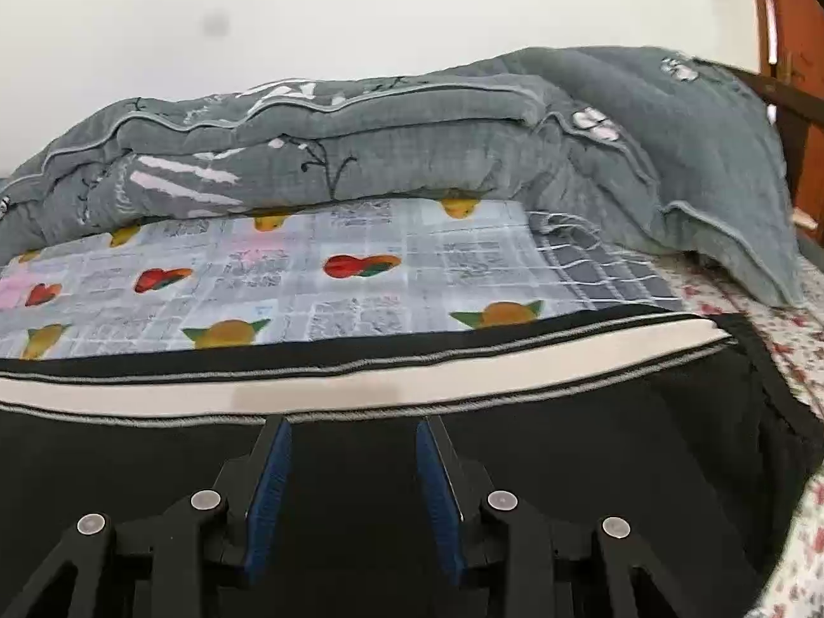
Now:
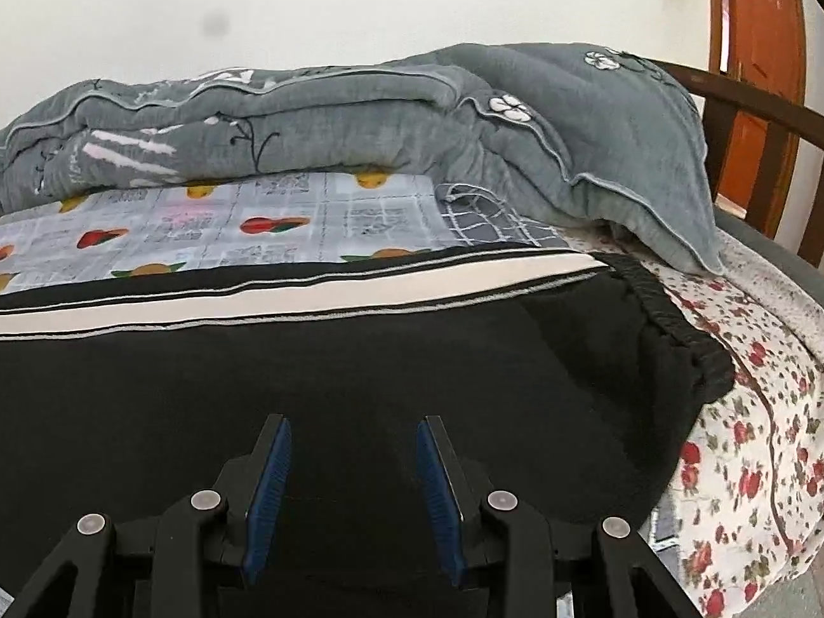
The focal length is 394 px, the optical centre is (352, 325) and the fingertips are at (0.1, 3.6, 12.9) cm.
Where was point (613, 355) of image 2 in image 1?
[739, 448]
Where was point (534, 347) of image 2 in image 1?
[668, 437]
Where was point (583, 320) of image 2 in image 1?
[713, 407]
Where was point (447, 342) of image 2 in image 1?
[578, 430]
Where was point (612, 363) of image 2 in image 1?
[739, 458]
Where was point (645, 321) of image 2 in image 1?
[765, 404]
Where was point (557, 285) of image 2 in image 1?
[684, 361]
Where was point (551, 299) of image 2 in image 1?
[679, 377]
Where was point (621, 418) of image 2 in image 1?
[744, 518]
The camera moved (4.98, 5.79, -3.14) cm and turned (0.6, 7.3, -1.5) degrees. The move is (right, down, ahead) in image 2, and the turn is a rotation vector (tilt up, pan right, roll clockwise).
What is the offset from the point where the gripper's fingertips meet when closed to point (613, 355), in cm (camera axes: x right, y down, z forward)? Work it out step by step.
In image 1: (739, 448)
Lens distortion: too large to triangulate
Estimated depth ≈ 18.8 cm
Right of the camera ≈ 14.8 cm
Down from the camera ≈ 1.7 cm
Offset = (right, down, depth) - fingertips = (14.8, 1.7, 18.8) - (0.1, 3.6, 12.9) = (14.7, -1.9, 5.9) cm
Is that point where the fingertips would close? no
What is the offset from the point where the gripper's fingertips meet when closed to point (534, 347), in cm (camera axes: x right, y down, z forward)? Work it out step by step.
In image 1: (668, 437)
Lens distortion: too large to triangulate
Estimated depth ≈ 21.7 cm
Right of the camera ≈ 10.9 cm
Down from the camera ≈ 1.3 cm
Offset = (right, down, depth) - fingertips = (10.9, 1.3, 21.7) - (0.1, 3.6, 12.9) = (10.8, -2.3, 8.8) cm
Is that point where the fingertips would close? no
